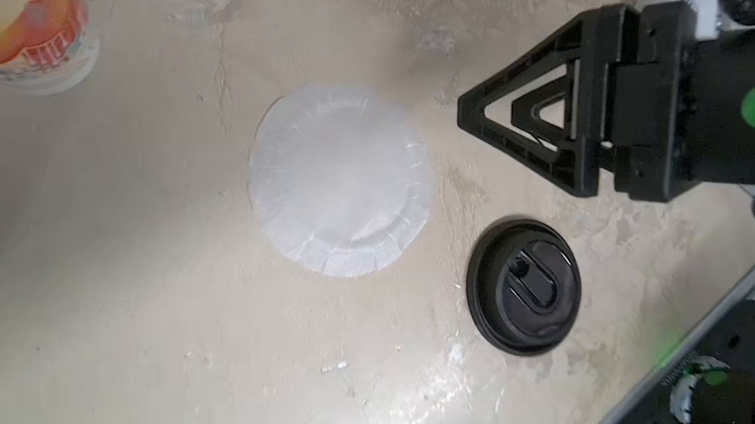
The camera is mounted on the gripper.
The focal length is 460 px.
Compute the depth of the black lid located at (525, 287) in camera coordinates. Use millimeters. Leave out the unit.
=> 314
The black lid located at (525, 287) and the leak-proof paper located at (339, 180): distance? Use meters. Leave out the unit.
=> 0.141
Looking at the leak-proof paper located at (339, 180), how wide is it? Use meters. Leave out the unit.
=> 0.115
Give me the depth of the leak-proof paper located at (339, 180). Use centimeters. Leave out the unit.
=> 29.0
